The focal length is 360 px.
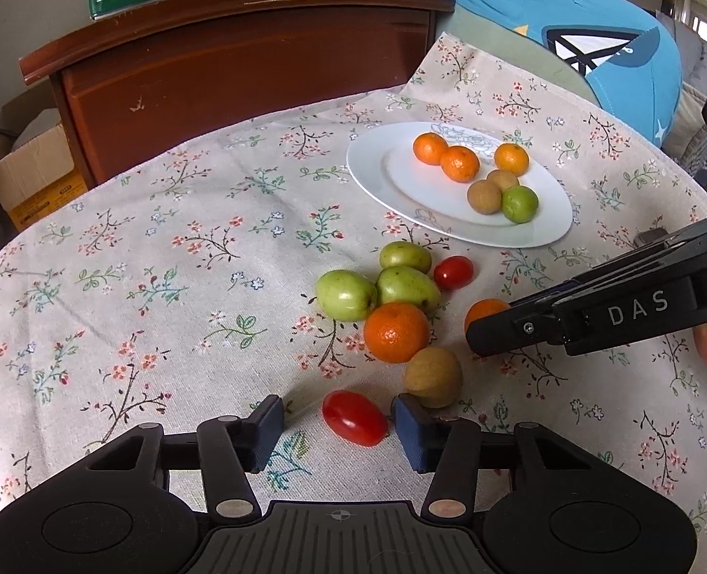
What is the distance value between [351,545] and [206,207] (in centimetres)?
26.9

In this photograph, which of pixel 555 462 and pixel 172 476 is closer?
pixel 555 462

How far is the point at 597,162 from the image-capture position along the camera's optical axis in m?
0.316

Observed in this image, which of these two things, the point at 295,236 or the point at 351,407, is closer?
the point at 351,407

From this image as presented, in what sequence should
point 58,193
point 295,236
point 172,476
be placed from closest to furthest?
1. point 172,476
2. point 295,236
3. point 58,193

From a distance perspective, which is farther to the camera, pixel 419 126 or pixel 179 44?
pixel 419 126

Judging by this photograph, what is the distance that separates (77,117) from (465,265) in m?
0.354

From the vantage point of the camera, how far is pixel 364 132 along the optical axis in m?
0.349

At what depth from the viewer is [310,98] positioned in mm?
384

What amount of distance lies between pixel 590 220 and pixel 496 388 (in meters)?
0.224

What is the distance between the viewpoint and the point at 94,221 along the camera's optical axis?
25.8 centimetres

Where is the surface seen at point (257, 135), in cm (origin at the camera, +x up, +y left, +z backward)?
(15.3, 9.4, -33.4)

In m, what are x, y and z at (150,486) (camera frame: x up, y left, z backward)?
(-0.041, 0.042, -0.058)

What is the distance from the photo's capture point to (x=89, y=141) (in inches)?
10.07

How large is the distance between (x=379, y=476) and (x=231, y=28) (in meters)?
0.378

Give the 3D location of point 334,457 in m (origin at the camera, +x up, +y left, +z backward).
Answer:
(-0.076, 0.008, -0.149)

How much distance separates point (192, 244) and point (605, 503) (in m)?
0.264

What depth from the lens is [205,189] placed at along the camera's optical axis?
28.0 centimetres

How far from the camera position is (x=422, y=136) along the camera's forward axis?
1.017 feet

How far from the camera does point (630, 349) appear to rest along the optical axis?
0.192 meters

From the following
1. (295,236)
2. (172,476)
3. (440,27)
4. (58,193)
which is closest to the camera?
(172,476)

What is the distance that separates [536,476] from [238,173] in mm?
312

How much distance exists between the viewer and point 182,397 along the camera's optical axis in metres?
0.163
